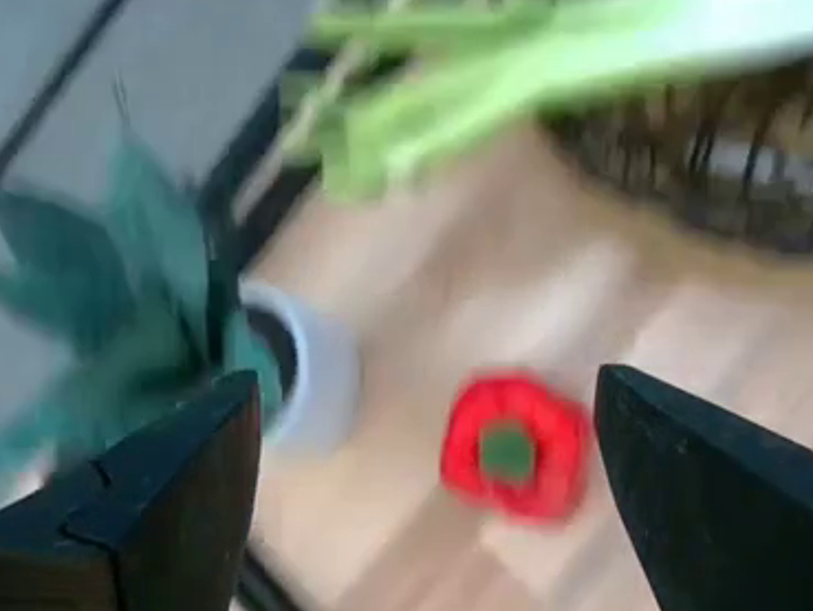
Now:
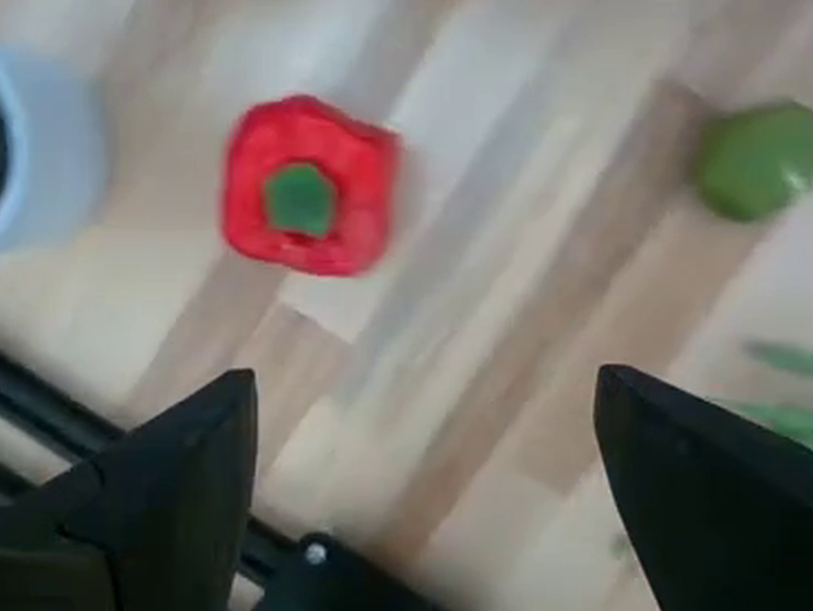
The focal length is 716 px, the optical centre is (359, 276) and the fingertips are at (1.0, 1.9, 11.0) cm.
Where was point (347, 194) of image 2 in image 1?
[544, 456]
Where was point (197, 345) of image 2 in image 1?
[399, 569]
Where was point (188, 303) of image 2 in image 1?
[398, 529]
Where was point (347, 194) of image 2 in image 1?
[544, 456]
